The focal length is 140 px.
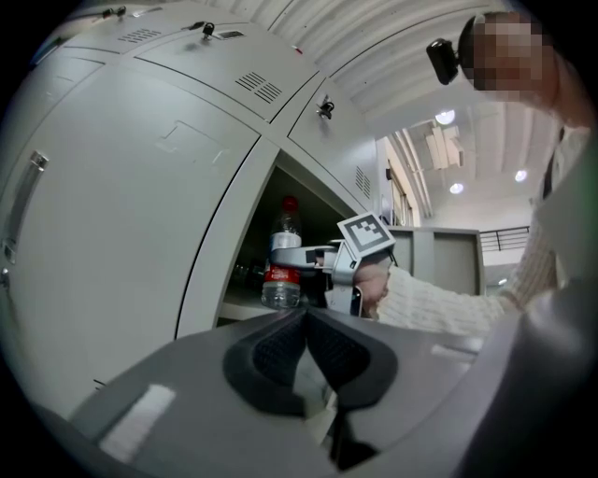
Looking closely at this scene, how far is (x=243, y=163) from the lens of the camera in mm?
137

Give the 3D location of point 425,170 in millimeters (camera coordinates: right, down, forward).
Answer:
(3870, -2128, 3254)

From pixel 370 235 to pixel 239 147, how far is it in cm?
20.1

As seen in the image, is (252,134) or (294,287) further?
(294,287)

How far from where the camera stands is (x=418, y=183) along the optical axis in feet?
12.013

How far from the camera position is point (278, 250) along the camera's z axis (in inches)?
8.89

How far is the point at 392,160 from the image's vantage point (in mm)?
3112

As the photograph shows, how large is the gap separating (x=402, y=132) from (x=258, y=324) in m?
4.401

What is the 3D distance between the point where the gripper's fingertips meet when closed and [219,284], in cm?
8.3

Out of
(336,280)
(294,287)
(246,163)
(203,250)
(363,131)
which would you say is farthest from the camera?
(363,131)

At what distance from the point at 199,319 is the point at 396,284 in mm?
234

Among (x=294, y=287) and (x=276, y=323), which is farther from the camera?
(x=294, y=287)

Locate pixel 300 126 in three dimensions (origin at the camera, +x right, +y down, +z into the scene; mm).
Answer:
(0, -186, 197)

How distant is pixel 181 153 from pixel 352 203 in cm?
27.4

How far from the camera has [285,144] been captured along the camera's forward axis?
175 mm

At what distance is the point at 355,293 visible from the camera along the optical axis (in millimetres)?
187

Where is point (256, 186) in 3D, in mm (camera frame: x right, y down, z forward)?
(-48, -58, 146)

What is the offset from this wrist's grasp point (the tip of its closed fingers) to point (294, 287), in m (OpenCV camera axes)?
(-0.017, 0.024, 0.110)

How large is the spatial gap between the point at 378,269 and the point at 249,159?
0.731 ft

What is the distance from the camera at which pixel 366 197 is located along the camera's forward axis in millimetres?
312

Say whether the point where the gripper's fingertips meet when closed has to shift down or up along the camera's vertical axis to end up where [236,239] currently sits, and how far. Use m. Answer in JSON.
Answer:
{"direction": "up", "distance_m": 0.053}

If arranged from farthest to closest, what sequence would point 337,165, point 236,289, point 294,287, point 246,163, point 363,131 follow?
1. point 363,131
2. point 236,289
3. point 337,165
4. point 294,287
5. point 246,163

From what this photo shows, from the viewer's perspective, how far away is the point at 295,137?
18.9 cm

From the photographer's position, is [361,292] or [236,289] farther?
[236,289]

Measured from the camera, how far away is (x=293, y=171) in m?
0.201

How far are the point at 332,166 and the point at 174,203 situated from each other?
0.240m

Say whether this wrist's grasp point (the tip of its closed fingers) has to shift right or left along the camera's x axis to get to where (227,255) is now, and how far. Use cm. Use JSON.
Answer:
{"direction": "left", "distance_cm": 7.6}
